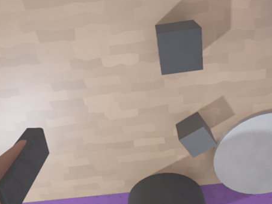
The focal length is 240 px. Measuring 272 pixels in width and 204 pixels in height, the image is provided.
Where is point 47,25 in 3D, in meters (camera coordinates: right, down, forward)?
(-0.065, -0.057, 0.179)

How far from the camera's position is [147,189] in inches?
9.31

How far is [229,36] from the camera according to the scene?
6.99 inches

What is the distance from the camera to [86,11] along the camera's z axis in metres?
0.17

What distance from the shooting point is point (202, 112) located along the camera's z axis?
0.692ft

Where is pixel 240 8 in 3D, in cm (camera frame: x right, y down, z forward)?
(7.6, -6.8, 16.8)

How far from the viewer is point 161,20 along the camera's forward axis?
0.17 meters

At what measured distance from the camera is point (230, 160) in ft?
0.76

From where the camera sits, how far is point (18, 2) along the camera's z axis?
172mm

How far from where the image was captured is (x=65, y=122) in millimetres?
220

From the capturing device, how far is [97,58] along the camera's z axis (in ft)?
0.62
